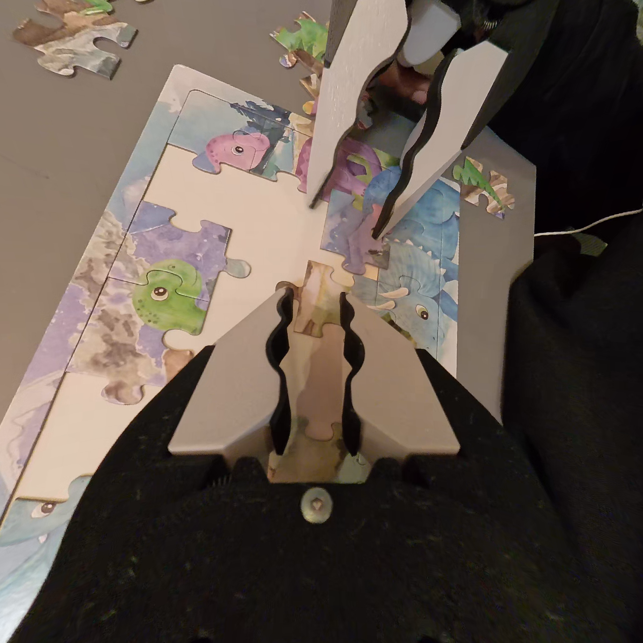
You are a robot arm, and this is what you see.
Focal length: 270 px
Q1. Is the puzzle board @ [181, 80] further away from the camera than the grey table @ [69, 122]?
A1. yes

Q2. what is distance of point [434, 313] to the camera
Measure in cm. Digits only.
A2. 18.3

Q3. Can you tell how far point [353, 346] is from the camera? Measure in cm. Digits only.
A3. 10.6

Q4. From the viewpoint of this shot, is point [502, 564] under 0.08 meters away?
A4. yes

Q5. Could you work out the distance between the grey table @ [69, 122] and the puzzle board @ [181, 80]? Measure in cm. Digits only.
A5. 6.9

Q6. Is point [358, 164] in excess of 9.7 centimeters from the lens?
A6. yes

